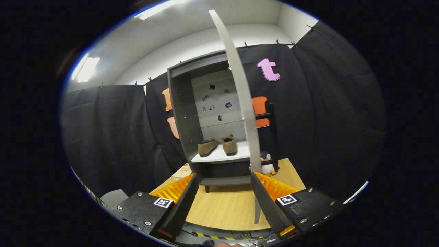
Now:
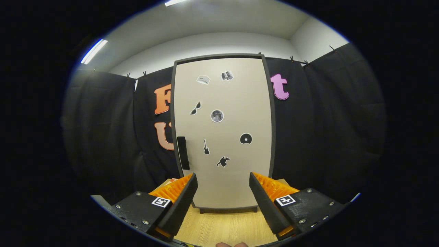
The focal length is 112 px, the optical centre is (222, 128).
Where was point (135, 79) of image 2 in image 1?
[143, 85]
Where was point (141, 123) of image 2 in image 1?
[156, 120]
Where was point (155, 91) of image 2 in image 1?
[163, 92]
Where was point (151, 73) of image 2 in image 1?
[156, 77]
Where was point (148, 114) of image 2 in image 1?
[161, 112]
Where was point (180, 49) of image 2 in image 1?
[177, 50]
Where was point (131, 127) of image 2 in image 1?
[146, 127]
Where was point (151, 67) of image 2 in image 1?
[154, 72]
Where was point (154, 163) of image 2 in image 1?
[172, 157]
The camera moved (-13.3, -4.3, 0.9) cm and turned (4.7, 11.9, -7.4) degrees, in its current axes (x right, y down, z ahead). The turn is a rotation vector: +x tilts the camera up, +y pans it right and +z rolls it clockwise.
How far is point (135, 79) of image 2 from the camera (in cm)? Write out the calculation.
Match in image 1: (143, 85)
Lens distortion: too large to triangulate
Depth ≈ 92.3 cm
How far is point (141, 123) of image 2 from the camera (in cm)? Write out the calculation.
Match in image 1: (156, 120)
Lens distortion: too large to triangulate
Depth ≈ 92.5 cm
